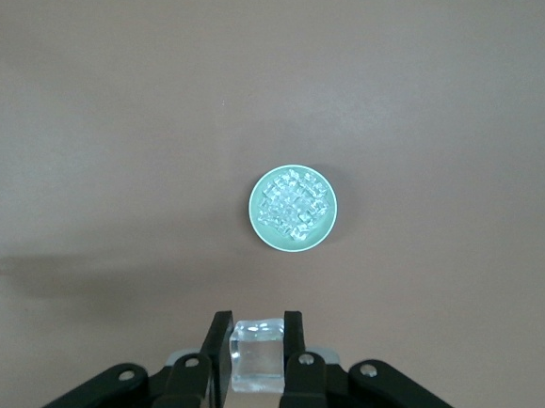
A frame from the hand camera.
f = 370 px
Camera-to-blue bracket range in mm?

Not in the image.

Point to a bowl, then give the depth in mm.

<294, 210>, 582 millimeters

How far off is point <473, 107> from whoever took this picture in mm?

572 millimeters.

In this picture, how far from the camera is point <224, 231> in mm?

618 millimeters.

